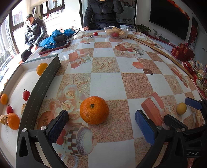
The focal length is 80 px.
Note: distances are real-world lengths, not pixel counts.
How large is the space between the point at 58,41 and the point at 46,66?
262 mm

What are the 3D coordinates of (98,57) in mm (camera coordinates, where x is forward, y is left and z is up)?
(205, 7, 83)

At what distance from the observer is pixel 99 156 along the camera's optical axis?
2.94 inches

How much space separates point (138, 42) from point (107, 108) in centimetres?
37.1

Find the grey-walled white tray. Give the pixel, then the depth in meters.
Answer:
(43, 82), 0.123 meters

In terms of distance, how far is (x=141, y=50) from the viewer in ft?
0.820

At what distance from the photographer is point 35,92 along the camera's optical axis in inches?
4.08

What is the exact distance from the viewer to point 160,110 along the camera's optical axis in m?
0.111

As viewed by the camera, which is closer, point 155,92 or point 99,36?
point 155,92

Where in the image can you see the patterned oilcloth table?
(106,84)

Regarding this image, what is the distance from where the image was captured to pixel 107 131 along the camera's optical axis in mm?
97

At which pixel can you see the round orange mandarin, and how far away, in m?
(94, 110), 0.088 m

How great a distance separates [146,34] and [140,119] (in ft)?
7.546

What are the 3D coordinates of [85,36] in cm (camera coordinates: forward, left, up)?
(34.8, 8.6, 27.0)

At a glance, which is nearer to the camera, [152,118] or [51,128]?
[51,128]

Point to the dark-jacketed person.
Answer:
(102, 12)

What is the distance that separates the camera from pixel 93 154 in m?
0.077

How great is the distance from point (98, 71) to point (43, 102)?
0.134m

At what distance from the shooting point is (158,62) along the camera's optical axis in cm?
20.6

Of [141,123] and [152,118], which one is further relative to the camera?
[152,118]

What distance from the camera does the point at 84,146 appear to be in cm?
8.3
